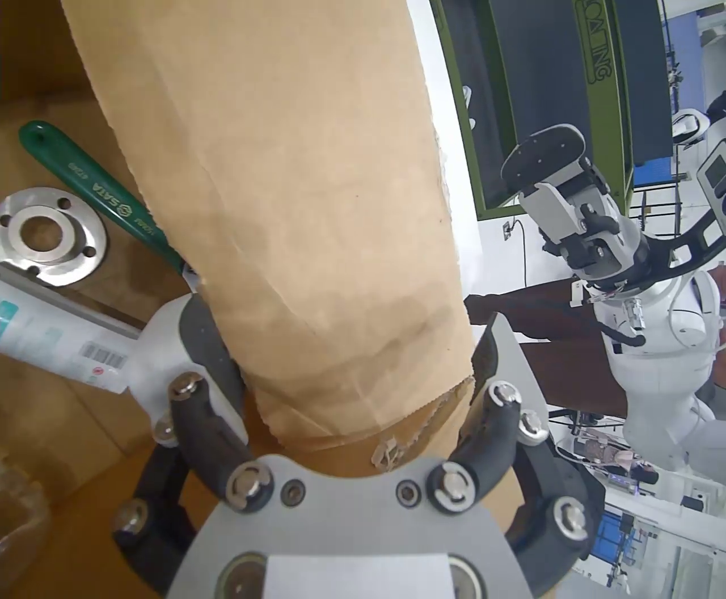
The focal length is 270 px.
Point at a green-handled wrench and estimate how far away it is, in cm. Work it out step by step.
Pixel: (114, 205)
Endpoints: (101, 213), (123, 188)
Size in pixels = √((123 - 101)² + (213 - 188)²) = 33 px
Physical size ≈ 2.1 cm
Distance = focal length × physical size / size in pixels = 270 × 2.1 / 33 = 17.2 cm
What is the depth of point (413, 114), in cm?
11.4
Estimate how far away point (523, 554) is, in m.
0.056
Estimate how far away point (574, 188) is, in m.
0.222
